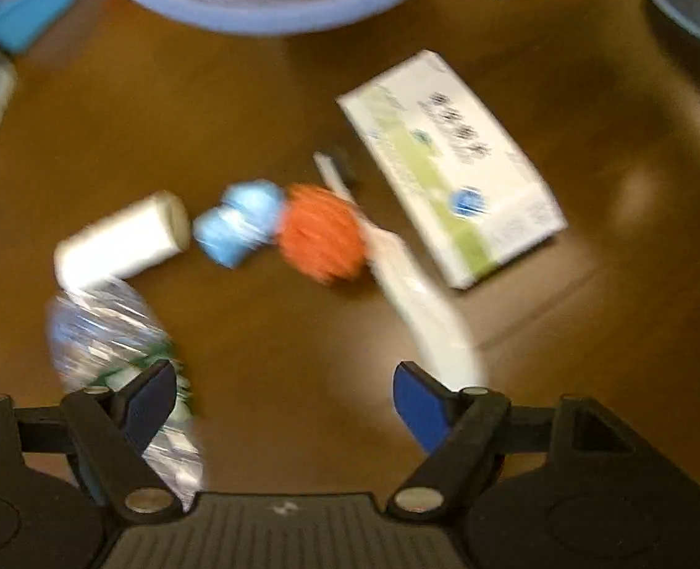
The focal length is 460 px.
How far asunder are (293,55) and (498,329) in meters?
0.279

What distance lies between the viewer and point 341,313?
0.944 feet

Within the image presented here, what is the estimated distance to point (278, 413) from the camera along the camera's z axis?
0.925 ft

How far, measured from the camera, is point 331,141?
326 millimetres

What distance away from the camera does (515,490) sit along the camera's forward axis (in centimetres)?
6.6

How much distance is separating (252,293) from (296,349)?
0.051 m

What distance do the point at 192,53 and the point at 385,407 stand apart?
0.382 m

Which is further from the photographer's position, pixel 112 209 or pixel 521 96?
pixel 112 209

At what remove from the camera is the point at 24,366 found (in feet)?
1.205

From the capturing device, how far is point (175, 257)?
341 mm

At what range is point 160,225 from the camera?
12.65 inches

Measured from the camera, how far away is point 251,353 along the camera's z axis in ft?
0.981

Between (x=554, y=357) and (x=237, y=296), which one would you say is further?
(x=237, y=296)

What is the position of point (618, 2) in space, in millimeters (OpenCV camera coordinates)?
(228, -221, 281)

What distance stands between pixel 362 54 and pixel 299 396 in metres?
0.262

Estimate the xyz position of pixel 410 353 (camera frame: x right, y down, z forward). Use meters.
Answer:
(0.035, 0.040, 0.268)

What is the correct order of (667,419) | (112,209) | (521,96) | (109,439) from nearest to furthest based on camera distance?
(109,439) < (667,419) < (521,96) < (112,209)

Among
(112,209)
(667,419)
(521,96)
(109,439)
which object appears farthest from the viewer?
(112,209)

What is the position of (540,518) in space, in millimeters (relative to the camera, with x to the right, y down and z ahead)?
(29, 34, 59)

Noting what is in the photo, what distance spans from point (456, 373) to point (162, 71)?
40.6 centimetres

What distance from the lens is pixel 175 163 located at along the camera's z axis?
0.371 metres

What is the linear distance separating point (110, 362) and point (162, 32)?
37.7 cm

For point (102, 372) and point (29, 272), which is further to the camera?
point (29, 272)
